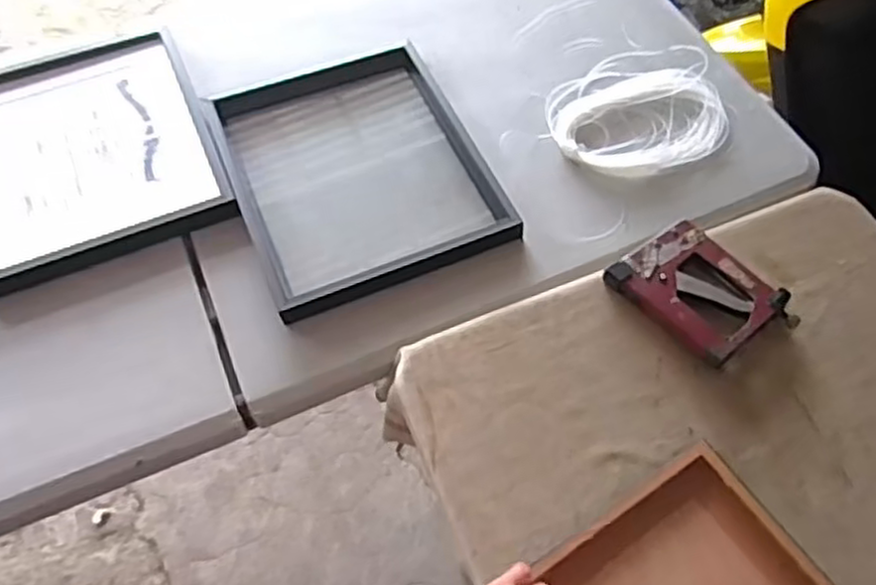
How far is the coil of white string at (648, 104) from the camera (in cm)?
100.0
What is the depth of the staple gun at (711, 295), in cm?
81.0
